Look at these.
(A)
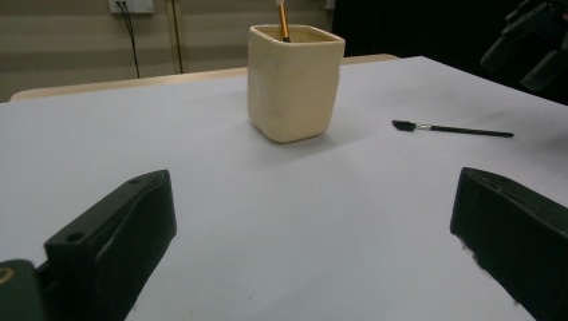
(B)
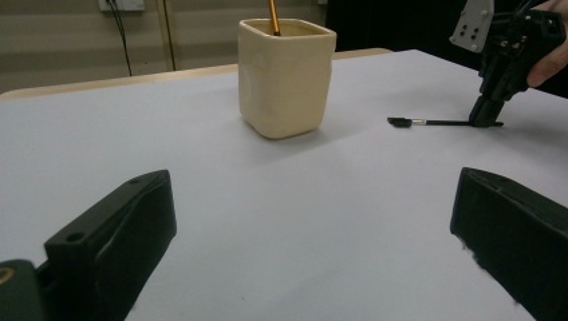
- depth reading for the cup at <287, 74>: 27.2 cm
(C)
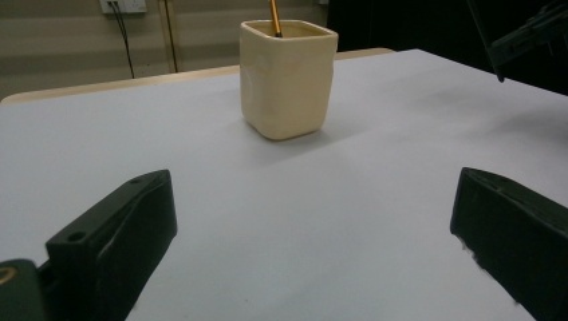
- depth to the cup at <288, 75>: 27.2 cm
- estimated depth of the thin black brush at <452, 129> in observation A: 38.4 cm
